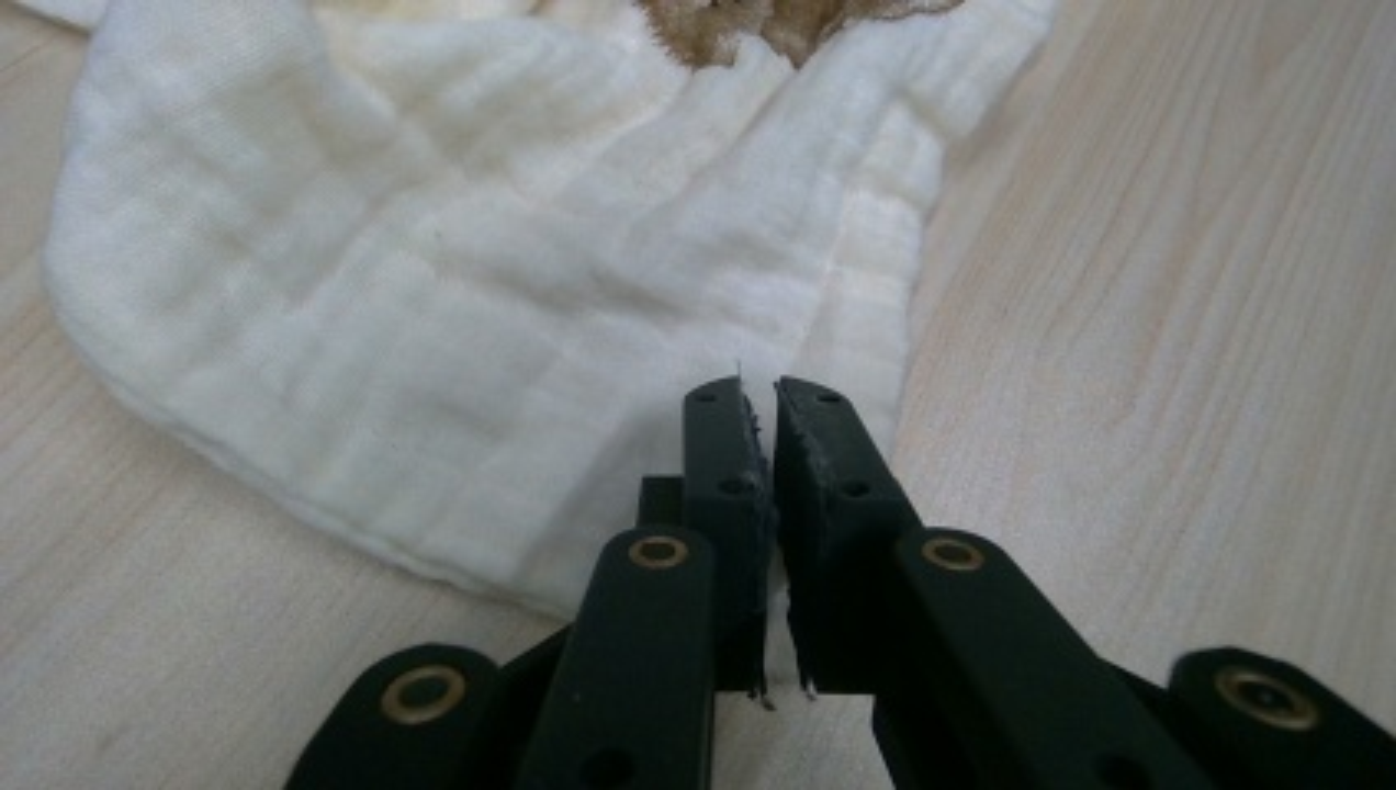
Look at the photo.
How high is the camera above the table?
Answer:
11.1 centimetres
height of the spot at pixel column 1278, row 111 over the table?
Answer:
0.0 centimetres
